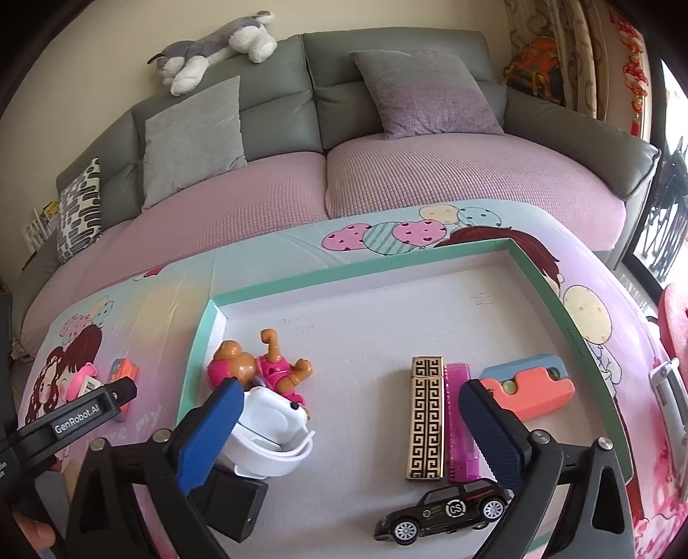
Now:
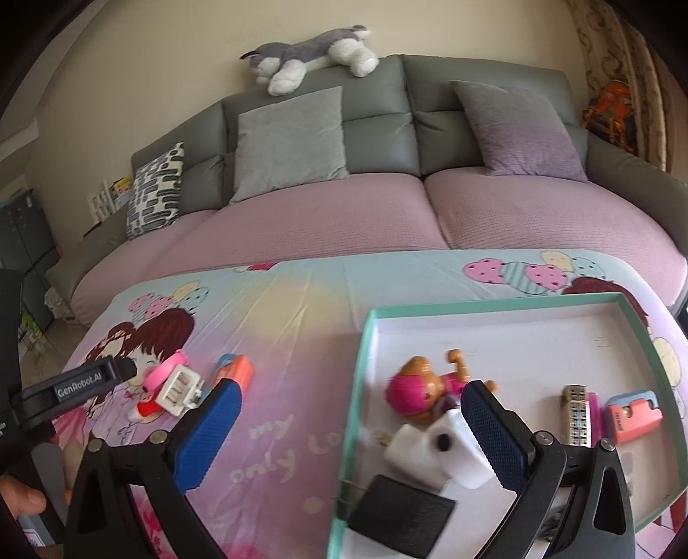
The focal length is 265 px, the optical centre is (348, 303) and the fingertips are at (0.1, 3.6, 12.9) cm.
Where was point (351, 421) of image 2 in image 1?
[180, 408]
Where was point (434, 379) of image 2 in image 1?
[246, 362]
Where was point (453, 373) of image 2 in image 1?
[266, 354]
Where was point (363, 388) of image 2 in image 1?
[200, 376]
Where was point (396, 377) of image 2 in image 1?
[210, 363]
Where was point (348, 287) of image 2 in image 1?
[212, 279]
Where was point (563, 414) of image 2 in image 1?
[410, 393]
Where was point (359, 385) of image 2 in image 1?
[192, 374]
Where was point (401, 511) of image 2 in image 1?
[211, 491]
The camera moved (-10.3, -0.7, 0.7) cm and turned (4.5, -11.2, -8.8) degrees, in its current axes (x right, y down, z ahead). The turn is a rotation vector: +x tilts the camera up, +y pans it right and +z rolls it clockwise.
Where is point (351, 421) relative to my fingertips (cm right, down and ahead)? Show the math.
Match in image 1: (180, 408)
Lens distortion: too large to triangulate
Estimated depth ≈ 16.4 cm
Right of the camera ≈ 0.2 cm
Down from the camera ≈ 7.8 cm
From the fingertips = (right, down, depth) − fingertips = (0.2, 7.8, 16.4) − (0.1, 3.6, 12.9) = (0.1, 4.2, 3.5) cm
Is that point where the fingertips would close? no
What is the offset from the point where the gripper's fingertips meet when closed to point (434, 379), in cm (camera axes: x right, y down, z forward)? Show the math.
Match in image 1: (246, 362)
Lens distortion: too large to triangulate
Estimated depth ≈ 16.8 cm
Right of the camera ≈ 5.8 cm
Down from the camera ≈ 5.1 cm
From the fingertips = (right, down, depth) − fingertips = (5.8, 5.1, 16.8) − (0.1, 3.6, 12.9) = (5.7, 1.5, 3.9) cm
Is that point where the fingertips would close? no
